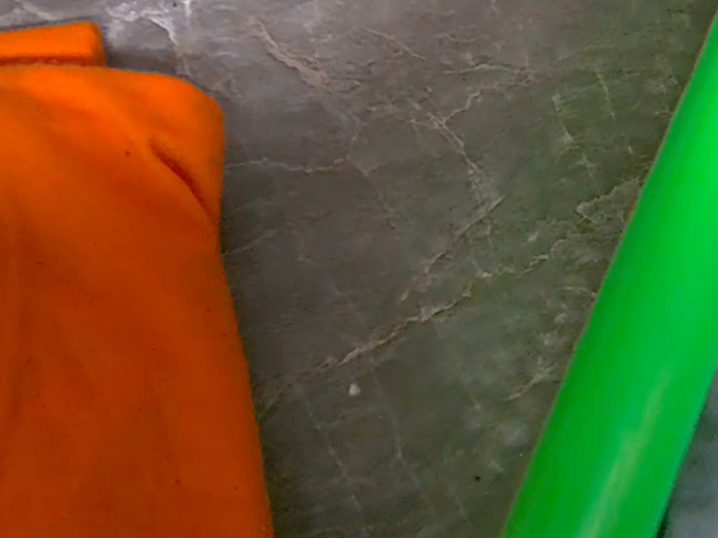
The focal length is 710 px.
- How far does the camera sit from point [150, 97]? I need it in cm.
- About 16.4 centimetres
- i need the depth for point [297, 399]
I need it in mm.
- About 175 millimetres
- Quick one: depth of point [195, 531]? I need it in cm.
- About 15.9 centimetres
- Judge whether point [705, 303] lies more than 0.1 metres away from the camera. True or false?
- False
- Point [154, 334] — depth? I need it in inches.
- About 6.3 inches
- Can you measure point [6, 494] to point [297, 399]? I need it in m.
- About 0.053 metres
